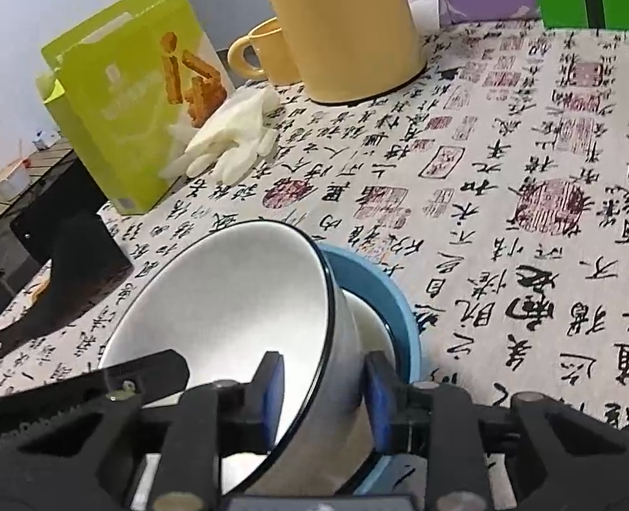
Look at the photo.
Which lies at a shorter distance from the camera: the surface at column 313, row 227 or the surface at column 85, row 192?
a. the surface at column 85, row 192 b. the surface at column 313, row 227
b
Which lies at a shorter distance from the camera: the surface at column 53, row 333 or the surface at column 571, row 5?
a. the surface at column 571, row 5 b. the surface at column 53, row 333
b
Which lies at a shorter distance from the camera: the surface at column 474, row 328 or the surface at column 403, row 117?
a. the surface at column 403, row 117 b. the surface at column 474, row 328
b
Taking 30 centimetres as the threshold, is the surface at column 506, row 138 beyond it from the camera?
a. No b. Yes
b
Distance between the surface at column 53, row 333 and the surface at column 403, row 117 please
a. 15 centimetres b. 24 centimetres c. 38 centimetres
c
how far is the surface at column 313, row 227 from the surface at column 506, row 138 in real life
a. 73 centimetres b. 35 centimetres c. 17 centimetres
c
